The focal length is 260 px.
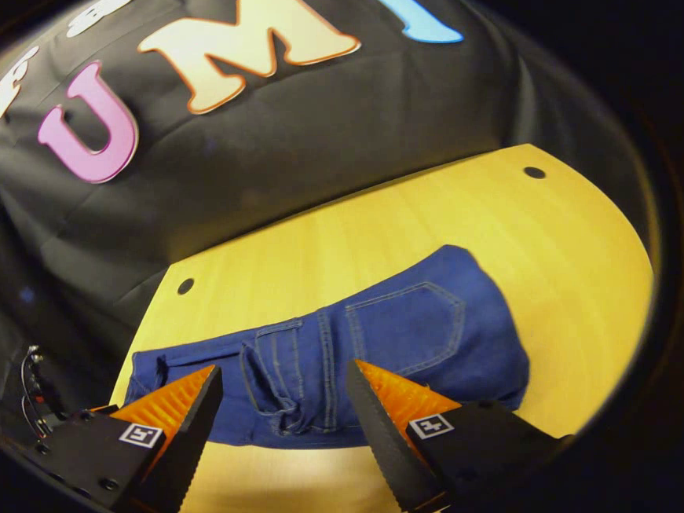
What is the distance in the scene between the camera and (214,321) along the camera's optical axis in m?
0.437

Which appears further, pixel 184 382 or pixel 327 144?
pixel 327 144

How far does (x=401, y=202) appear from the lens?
524 millimetres

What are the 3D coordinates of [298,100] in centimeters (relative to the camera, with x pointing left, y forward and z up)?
(6.2, 40.2, 34.4)

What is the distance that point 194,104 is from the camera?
0.348m

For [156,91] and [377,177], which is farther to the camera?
[377,177]

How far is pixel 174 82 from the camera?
0.296 m

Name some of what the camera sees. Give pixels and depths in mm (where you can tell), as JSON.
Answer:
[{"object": "bunched waistband", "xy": [279, 397], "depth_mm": 250}, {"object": "table", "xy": [562, 240]}, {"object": "jeans", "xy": [405, 334], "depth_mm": 258}]

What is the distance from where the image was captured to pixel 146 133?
0.351 metres

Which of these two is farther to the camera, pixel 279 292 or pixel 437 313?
pixel 279 292

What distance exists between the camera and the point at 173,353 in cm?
35.2

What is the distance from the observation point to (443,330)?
0.784ft

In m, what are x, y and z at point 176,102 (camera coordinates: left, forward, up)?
(0.298, 0.330, 0.358)

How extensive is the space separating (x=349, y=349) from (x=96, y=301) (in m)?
1.044

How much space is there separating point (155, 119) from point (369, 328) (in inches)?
22.83

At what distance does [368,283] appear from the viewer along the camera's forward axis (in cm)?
39.8

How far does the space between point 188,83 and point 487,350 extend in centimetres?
64.8

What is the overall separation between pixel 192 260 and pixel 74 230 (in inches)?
16.82
